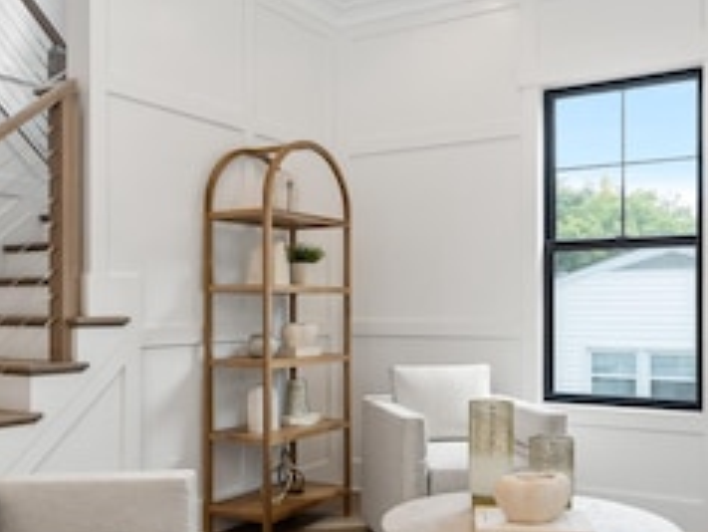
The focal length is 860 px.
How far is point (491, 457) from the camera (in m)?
2.62
